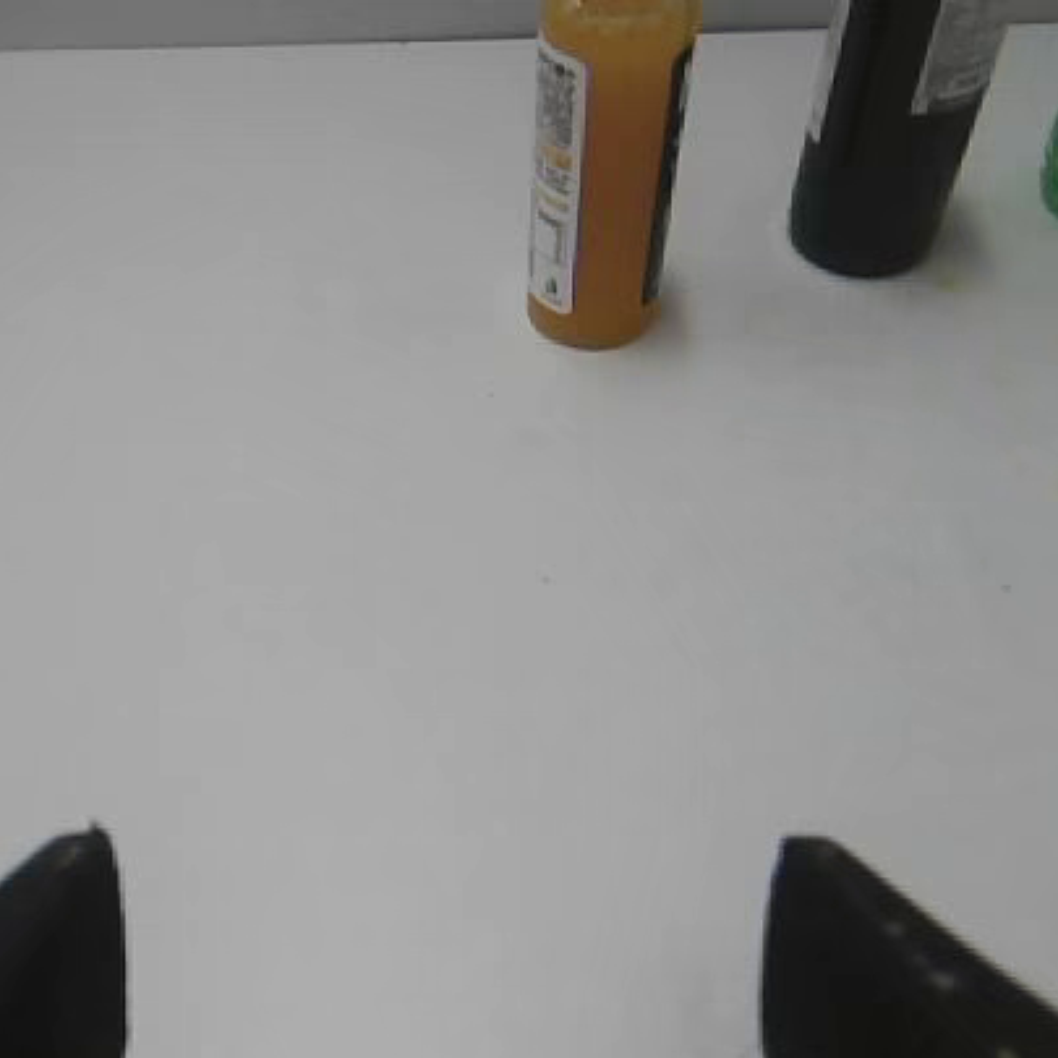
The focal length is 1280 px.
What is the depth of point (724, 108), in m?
0.606
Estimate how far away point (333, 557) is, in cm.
43.6
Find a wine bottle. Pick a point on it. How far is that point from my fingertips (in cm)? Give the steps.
Where the fingertips would meet: pixel (439, 963), depth ≈ 12.0 cm
Wine bottle: pixel (907, 64), depth ≈ 45.2 cm
Ahead = object depth − fingertip depth = 45.2 − 12.0 = 33.2 cm
Right of the fingertips ≈ 17.0 cm
Down from the fingertips ≈ -21.7 cm
Total distance = √(ahead² + right² + down²) = √(33.2² + 17.0² + (-21.7)²) = 43.2 cm
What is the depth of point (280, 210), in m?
0.565
